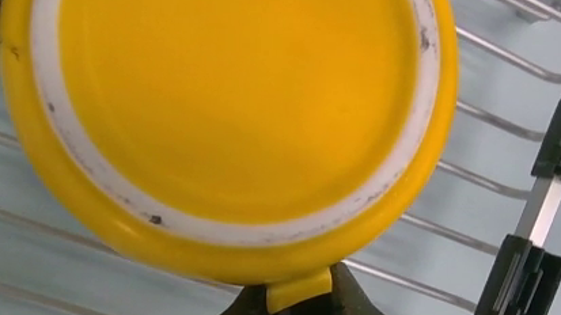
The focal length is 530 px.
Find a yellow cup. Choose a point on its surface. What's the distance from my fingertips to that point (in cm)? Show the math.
Where the fingertips would meet: at (302, 274), depth ≈ 14.9 cm
Yellow cup: at (230, 59), depth ≈ 9.7 cm
Ahead = object depth - fingertip depth = 9.7 - 14.9 = -5.2 cm
Right of the fingertips ≈ -1.3 cm
Down from the fingertips ≈ -4.5 cm
Total distance = sqrt(ahead^2 + right^2 + down^2) = sqrt((-5.2)^2 + (-1.3)^2 + (-4.5)^2) = 7.0 cm
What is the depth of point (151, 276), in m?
0.225
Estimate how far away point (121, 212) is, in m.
0.094
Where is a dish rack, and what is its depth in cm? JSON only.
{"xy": [488, 228], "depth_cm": 25.5}
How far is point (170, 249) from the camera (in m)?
0.096
